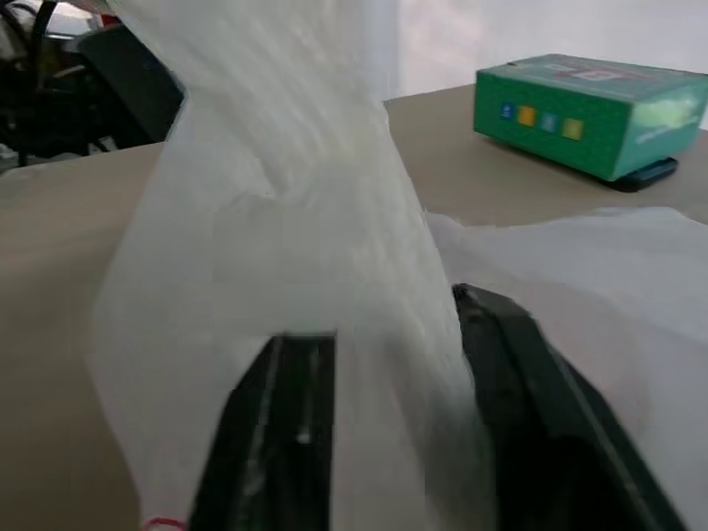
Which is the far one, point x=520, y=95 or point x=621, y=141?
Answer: point x=520, y=95
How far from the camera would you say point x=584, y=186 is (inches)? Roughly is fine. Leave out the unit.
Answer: 16
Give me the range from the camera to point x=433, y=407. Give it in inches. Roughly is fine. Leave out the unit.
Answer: 3
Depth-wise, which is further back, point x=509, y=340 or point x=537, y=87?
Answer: point x=537, y=87
